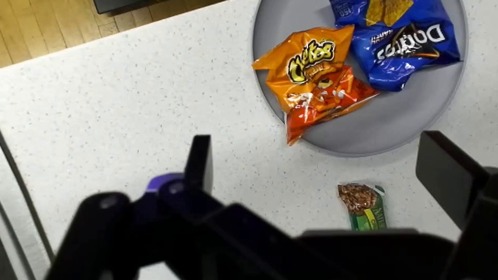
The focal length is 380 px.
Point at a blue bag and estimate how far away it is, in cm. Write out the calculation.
Location: (404, 41)
Opposite edges: (351, 49), (441, 4)
Size in the image = √((441 − 351)² + (49 − 4)²) = 101 px
Real size ≈ 11.2 cm
Distance from the camera = focal length × real size / size in the image = 380 × 11.2 / 101 = 42.1 cm
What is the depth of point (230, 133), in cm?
46.1
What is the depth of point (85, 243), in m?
0.091
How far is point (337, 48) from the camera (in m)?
0.413
